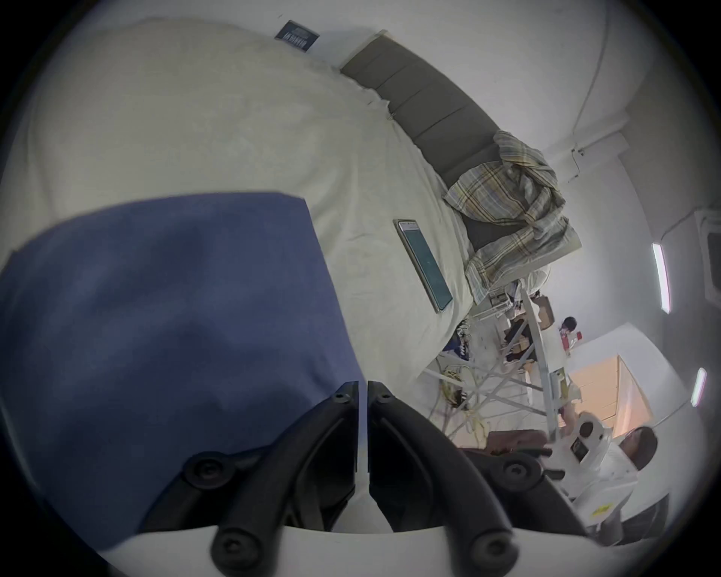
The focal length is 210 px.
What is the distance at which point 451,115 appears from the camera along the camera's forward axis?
47.4 cm

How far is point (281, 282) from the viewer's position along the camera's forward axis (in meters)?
0.149

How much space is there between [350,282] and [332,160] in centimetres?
18.0

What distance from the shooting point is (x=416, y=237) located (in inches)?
14.13

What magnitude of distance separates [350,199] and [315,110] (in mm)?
202

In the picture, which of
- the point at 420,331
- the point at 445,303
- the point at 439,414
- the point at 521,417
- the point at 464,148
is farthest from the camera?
the point at 521,417

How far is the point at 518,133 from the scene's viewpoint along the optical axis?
1436 millimetres

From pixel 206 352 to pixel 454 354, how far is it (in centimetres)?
160.9

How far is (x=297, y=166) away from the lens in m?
0.207

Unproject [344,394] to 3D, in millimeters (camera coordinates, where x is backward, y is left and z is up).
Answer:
(-93, 8, -50)

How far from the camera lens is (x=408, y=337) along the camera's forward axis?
24.9 cm

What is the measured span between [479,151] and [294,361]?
26.09 inches

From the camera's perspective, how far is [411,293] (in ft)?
0.947

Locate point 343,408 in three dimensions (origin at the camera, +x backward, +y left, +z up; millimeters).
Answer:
(-82, 8, -51)

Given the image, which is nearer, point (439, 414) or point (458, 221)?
point (458, 221)

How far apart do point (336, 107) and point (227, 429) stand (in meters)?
0.520

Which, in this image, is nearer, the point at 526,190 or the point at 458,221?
the point at 526,190

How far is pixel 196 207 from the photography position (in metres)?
0.115

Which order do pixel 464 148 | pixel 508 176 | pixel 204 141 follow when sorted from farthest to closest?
pixel 464 148 → pixel 508 176 → pixel 204 141

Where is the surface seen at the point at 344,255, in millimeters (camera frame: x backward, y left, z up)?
(-216, 17, 34)

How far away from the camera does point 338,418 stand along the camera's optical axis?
0.076 m

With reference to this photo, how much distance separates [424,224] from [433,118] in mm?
433

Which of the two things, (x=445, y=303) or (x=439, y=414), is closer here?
(x=445, y=303)
